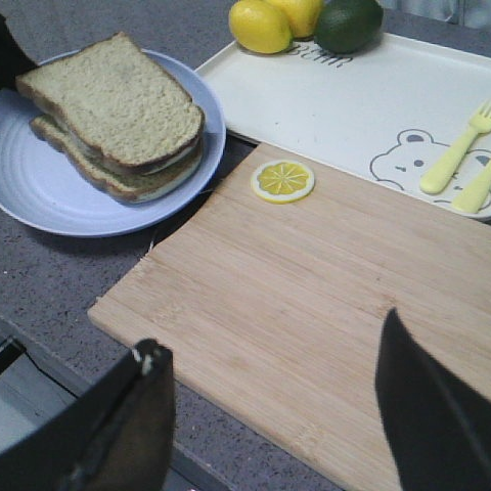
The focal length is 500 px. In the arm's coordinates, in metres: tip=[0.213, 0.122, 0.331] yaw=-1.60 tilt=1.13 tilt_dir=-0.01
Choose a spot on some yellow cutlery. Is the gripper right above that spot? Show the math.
Yellow cutlery: pixel (471, 198)
Spot straight below the gripper: below the image
Gap right in the image ≈ 0.171 m
Gap up in the image ≈ 0.278 m
Image right, in the arm's axes = (cos(yaw), sin(yaw)) = (cos(-1.60), sin(-1.60)) = (-0.029, -1.000)
Image up, in the arm's axes = (-sin(yaw), cos(yaw)) = (1.000, -0.029)
Move = gap right × image right + gap up × image up = 0.171 × (-0.029, -1.000) + 0.278 × (1.000, -0.029) = (0.273, -0.179) m
Target = tip + move = (0.213, 0.122) + (0.273, -0.179) = (0.486, -0.057) m
Length of the move = √(0.273² + (-0.179)²) = 0.326 m
Lined up (within 0.02 m)? 0.326 ≥ 0.02, so no
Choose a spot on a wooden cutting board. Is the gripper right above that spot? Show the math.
Wooden cutting board: pixel (268, 297)
Spot straight below the gripper: below the image
Gap right in the image ≈ -0.009 m
Gap up in the image ≈ 0.173 m
Image right, in the arm's axes = (cos(yaw), sin(yaw)) = (cos(-1.60), sin(-1.60)) = (-0.029, -1.000)
Image up, in the arm's axes = (-sin(yaw), cos(yaw)) = (1.000, -0.029)
Move = gap right × image right + gap up × image up = -0.009 × (-0.029, -1.000) + 0.173 × (1.000, -0.029) = (0.173, 0.004) m
Target = tip + move = (0.213, 0.122) + (0.173, 0.004) = (0.386, 0.126) m
Length of the move = √(0.173² + 0.004²) = 0.173 m
Lined up (within 0.02 m)? 0.173 ≥ 0.02, so no
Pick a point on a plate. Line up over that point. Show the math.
Plate: pixel (32, 181)
Spot straight below the gripper: below the image
Gap right in the image ≈ -0.233 m
Gap up in the image ≈ 0.315 m
Image right, in the arm's axes = (cos(yaw), sin(yaw)) = (cos(-1.60), sin(-1.60)) = (-0.029, -1.000)
Image up, in the arm's axes = (-sin(yaw), cos(yaw)) = (1.000, -0.029)
Move = gap right × image right + gap up × image up = -0.233 × (-0.029, -1.000) + 0.315 × (1.000, -0.029) = (0.322, 0.224) m
Target = tip + move = (0.213, 0.122) + (0.322, 0.224) = (0.535, 0.346) m
Length of the move = √(0.322² + 0.224²) = 0.392 m
Lined up before moving (within 0.02 m)? 0.392 ≥ 0.02, so no
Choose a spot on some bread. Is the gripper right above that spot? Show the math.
Bread: pixel (132, 118)
Spot straight below the gripper: below the image
Gap right in the image ≈ -0.126 m
Gap up in the image ≈ 0.327 m
Image right, in the arm's axes = (cos(yaw), sin(yaw)) = (cos(-1.60), sin(-1.60)) = (-0.029, -1.000)
Image up, in the arm's axes = (-sin(yaw), cos(yaw)) = (1.000, -0.029)
Move = gap right × image right + gap up × image up = -0.126 × (-0.029, -1.000) + 0.327 × (1.000, -0.029) = (0.331, 0.117) m
Target = tip + move = (0.213, 0.122) + (0.331, 0.117) = (0.544, 0.239) m
Length of the move = √(0.331² + 0.117²) = 0.351 m
Lined up (within 0.02 m)? 0.351 ≥ 0.02, so no
